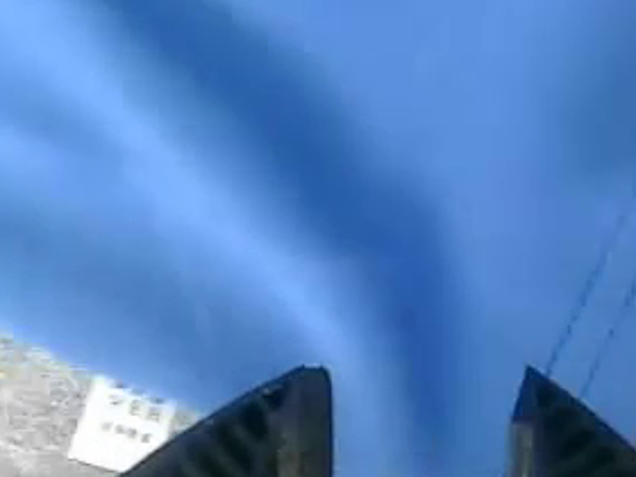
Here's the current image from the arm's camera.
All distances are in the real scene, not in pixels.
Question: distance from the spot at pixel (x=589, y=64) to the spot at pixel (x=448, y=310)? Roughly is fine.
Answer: Looks like 2 in.

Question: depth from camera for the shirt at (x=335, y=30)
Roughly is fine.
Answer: The shirt at (x=335, y=30) sits about 6 in away.

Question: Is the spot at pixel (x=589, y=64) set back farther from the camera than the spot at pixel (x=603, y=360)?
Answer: No.

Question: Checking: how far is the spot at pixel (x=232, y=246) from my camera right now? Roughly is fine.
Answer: That's 6 in.

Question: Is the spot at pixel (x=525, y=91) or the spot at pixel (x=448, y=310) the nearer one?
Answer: The spot at pixel (x=525, y=91) is closer.

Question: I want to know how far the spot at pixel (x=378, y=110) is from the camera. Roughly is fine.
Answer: That's 6 in.

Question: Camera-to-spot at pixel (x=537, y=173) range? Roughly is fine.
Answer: 6 in.

